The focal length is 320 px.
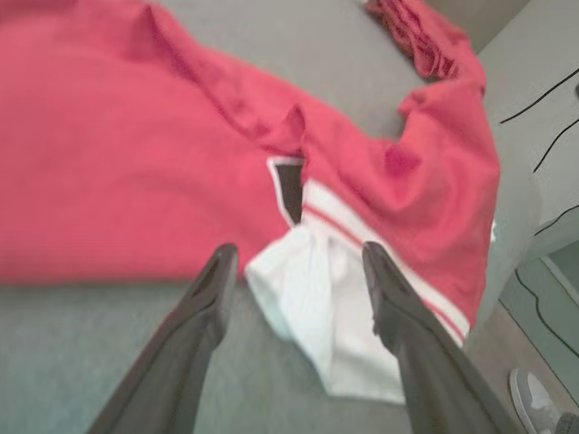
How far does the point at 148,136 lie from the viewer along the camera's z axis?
14.7cm

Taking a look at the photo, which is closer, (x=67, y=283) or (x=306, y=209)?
(x=67, y=283)

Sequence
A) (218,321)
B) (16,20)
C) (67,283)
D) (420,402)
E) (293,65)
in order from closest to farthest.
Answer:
(420,402) < (218,321) < (67,283) < (16,20) < (293,65)

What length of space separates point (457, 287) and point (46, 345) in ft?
0.695

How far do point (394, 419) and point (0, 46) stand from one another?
0.251m

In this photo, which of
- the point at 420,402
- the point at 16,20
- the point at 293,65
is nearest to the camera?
the point at 420,402

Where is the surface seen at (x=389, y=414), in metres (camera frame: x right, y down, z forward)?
(0.053, 0.105, 0.164)

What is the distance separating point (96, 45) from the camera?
0.154m

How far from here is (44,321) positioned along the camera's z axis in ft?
0.342

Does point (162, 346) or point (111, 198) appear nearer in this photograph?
point (162, 346)

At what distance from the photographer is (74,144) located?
13.0 centimetres

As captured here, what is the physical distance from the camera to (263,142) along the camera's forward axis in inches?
7.19

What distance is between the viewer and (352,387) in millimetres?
152

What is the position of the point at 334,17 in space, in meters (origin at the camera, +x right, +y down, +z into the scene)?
(0.051, -0.227, 0.366)

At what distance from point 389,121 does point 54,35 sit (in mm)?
245

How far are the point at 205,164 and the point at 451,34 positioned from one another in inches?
14.27

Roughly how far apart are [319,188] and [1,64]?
0.149 m

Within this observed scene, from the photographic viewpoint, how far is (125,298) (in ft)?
0.393

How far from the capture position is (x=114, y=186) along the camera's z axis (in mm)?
131

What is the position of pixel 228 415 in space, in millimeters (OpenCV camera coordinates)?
(-24, 78, 122)

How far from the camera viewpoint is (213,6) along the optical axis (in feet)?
0.809

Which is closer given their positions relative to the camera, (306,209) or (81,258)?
(81,258)
